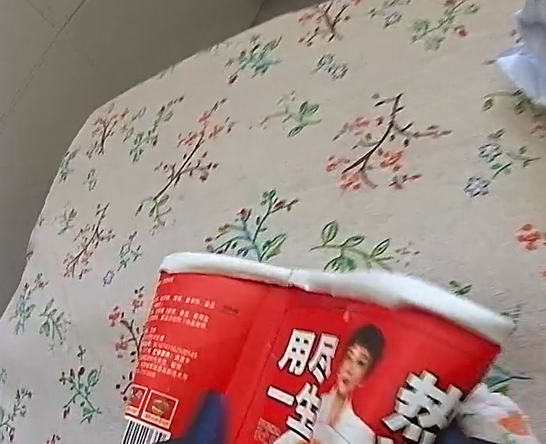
Work out how far the spot at (535,369) is from the camera's viewpoint. Answer: 13.6 cm
Seen from the camera, which is farther off, the spot at (392,310) or the spot at (230,133)? Answer: the spot at (230,133)
What depth does the camera see the spot at (428,228) at? Answer: 18.1 cm
Okay, the spot at (184,354) versus the spot at (134,80): which one's closer to the camera? Answer: the spot at (184,354)
